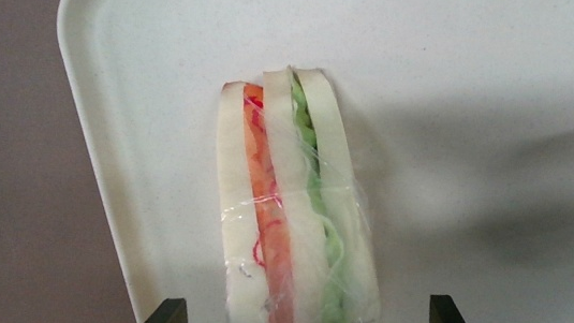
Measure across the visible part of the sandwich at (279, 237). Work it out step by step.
Actual size ≈ 5.0 cm
Endpoints: (223, 241), (368, 233)
Size in the image = sqrt((368 - 223)^2 + (241 - 233)^2) = 145 px
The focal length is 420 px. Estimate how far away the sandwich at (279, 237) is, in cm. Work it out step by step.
Distance from the camera = focal length * actual size / size in the image = 420 * 5.0 / 145 = 14.5 cm
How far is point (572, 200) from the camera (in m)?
0.182
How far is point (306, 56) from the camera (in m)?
0.181
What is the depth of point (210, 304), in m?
0.211
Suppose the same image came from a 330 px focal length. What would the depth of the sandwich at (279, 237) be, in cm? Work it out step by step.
Distance from the camera = focal length * actual size / size in the image = 330 * 5.0 / 145 = 11.4 cm
